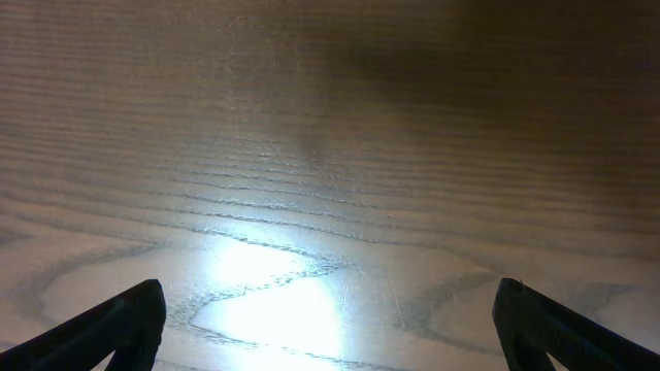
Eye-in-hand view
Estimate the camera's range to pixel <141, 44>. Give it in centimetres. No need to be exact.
18 cm
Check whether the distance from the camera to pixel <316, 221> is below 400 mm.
Yes
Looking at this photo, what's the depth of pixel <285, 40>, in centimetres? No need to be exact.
18 cm
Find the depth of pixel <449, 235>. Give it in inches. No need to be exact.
7 in
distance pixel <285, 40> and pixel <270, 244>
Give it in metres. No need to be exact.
0.11 m
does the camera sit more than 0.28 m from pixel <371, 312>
No
